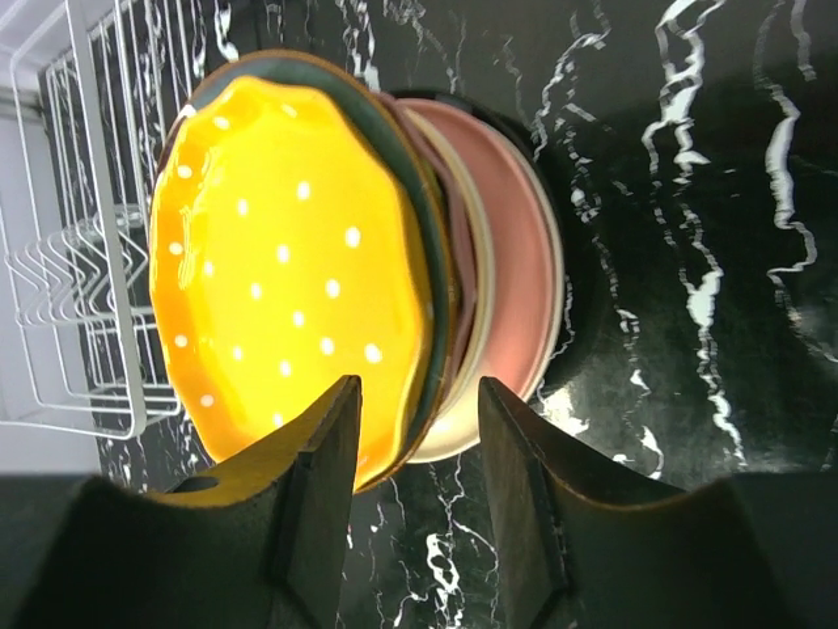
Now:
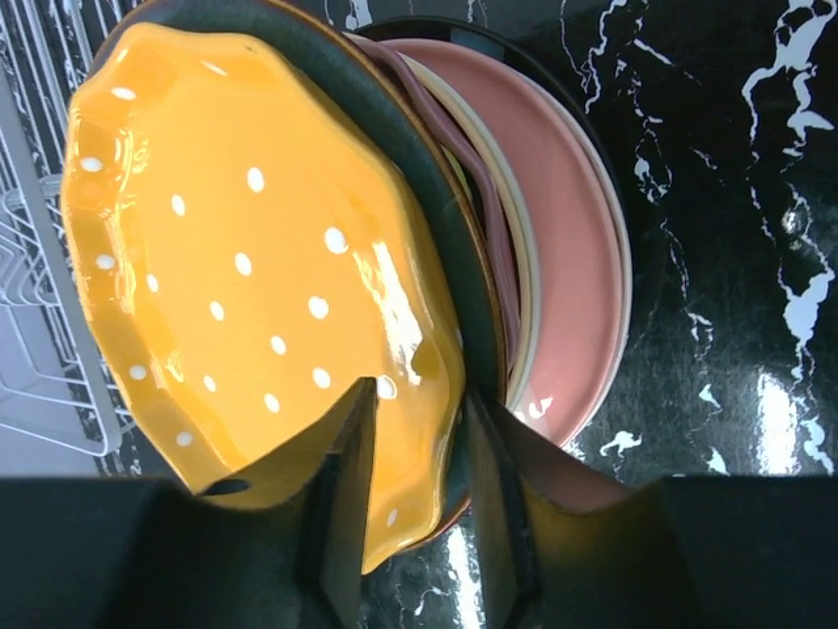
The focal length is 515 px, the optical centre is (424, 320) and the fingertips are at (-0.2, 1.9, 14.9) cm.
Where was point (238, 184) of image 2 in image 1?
[290, 193]
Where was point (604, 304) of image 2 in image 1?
[540, 288]
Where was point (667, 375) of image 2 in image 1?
[604, 364]
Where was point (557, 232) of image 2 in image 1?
[509, 237]
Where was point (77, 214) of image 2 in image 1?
[164, 208]
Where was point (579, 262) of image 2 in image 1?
[524, 259]
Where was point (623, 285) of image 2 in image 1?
[554, 274]
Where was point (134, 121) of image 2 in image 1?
[222, 142]
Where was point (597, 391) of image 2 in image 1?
[536, 361]
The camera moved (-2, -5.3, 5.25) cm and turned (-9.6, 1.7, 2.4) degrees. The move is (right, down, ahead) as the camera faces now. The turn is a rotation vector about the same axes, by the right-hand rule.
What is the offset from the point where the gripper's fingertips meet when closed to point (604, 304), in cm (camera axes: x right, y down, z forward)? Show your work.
Same point in image 1: (540, 288)
Lens distortion: small
With the camera's turn undone = (540, 288) rotated by (9.6, -1.7, -2.4) degrees = (523, 195)
Shift in y = 195 - 304 = -109 px
Pixels from centre = 195 - 320 = -125 px
Depth = (focal length * move down - pixels from centre * move ahead) / shift = (515 * (-5.3) - (-125) * 5.25) / (-109) = (-2729.5 - (-656.25)) / (-109) = -2073.25 / (-109) = 19.0 cm
Right of the camera = (x - centre x) * depth / focal length = (604 - 424) * 19.0 / 515 = 6.6 cm
Down from the camera = (y - centre y) * depth / focal length = (304 - 320) * 19.0 / 515 = -0.6 cm
From the fingertips = (right, down, depth) - fingertips = (6.6, -0.6, 19.0) - (-0.2, 1.9, 14.9) = (6.8, -2.5, 4.1) cm
Between the fingers? no
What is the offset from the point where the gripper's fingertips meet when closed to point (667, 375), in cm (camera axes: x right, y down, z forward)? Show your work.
Same point in image 1: (604, 364)
Lens distortion: small
With the camera's turn undone = (604, 364) rotated by (9.6, -1.7, -2.4) degrees = (587, 270)
Shift in y = 270 - 375 = -105 px
Pixels from centre = 270 - 320 = -50 px
Depth = (focal length * move down - pixels from centre * move ahead) / shift = (515 * (-5.3) - (-50) * 5.25) / (-105) = (-2729.5 - (-262.5)) / (-105) = -2467 / (-105) = 23.5 cm
Right of the camera = (x - centre x) * depth / focal length = (667 - 424) * 23.5 / 515 = 11.1 cm
Down from the camera = (y - centre y) * depth / focal length = (375 - 320) * 23.5 / 515 = 2.5 cm
From the fingertips = (right, down, depth) - fingertips = (11.1, 2.5, 23.5) - (-0.2, 1.9, 14.9) = (11.3, 0.6, 8.6) cm
Between the fingers? no
